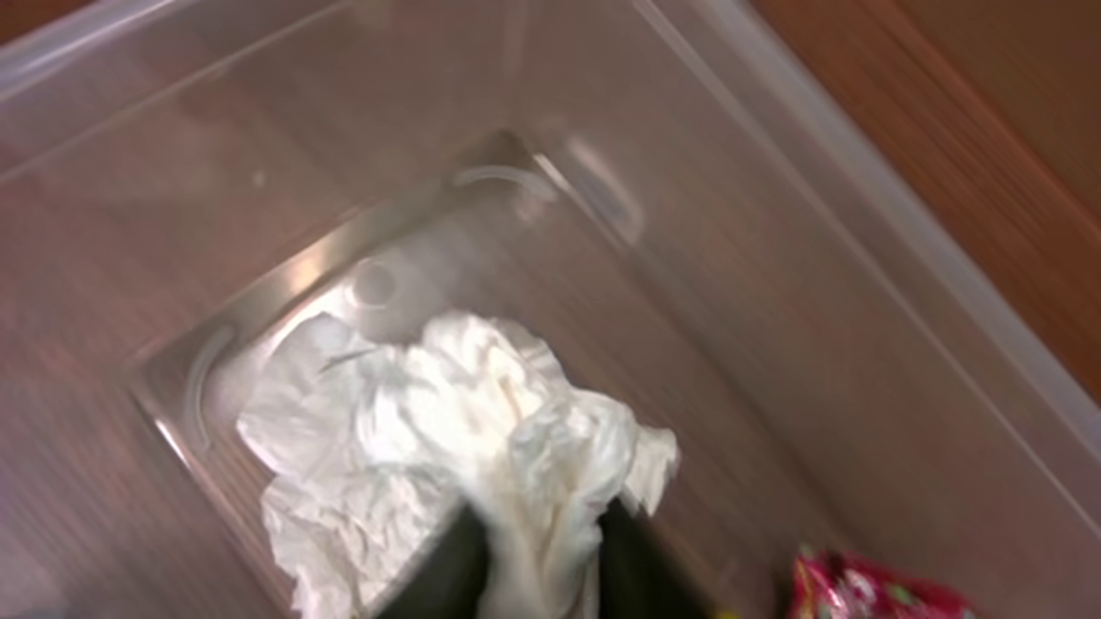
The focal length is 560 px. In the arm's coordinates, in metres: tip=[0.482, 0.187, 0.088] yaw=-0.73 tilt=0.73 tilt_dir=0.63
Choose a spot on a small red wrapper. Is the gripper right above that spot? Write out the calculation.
Small red wrapper: at (847, 590)
Going straight down, the gripper lands at: (545, 508)
Offset right in the picture ~ 0.109 m
Offset up in the picture ~ -0.032 m
Picture right, in the arm's axes = (cos(yaw), sin(yaw)) = (cos(-0.73), sin(-0.73)) = (0.745, -0.667)
Picture up, in the arm's axes = (-sin(yaw), cos(yaw)) = (0.667, 0.745)
Move = offset right * picture right + offset up * picture up = 0.109 * (0.745, -0.667) + (-0.032) * (0.667, 0.745) = (0.060, -0.097) m
New position = tip + move = (0.482, 0.187) + (0.060, -0.097) = (0.542, 0.090) m
Distance to move = sqrt(0.060**2 + (-0.097)**2) = 0.114 m
Lined up (within 0.02 m)? 0.114 >= 0.02, so no
